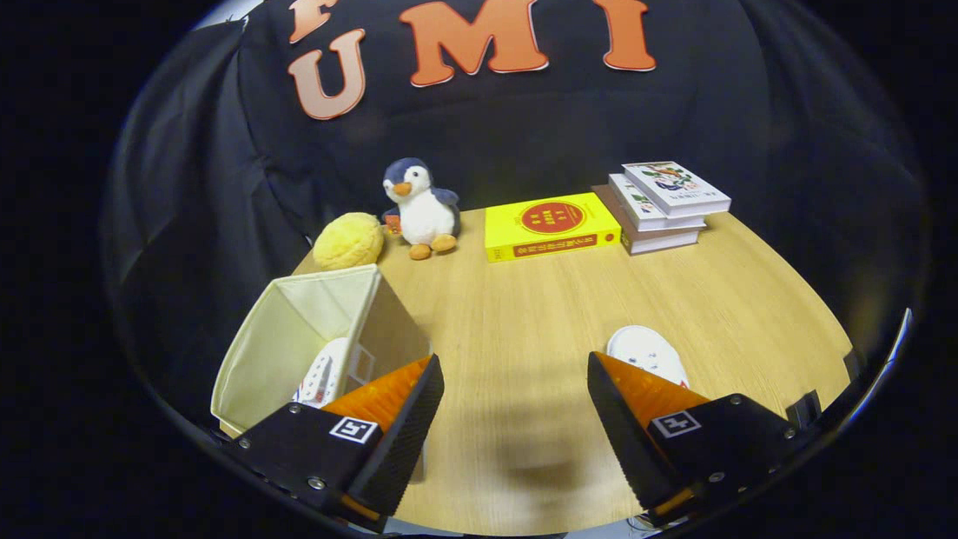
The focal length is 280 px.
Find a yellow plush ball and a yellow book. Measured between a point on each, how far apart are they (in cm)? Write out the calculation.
Yellow plush ball: at (349, 241), depth: about 52.3 cm
Yellow book: at (551, 226), depth: about 54.4 cm
Gap in the image plane: about 41.2 cm
Depth gap = 54.4 - 52.3 = 2.1 cm
Straight-line distance = sqrt(gap in the image plane^2 + depth gap^2) = sqrt(41.2^2 + 2.1^2) = 41.3 cm
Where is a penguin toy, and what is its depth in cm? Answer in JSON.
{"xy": [420, 208], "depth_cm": 55.4}
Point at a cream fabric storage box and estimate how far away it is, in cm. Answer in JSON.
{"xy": [289, 329], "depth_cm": 30.6}
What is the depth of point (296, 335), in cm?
31.7
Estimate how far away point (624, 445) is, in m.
0.073
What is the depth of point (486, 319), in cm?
41.2
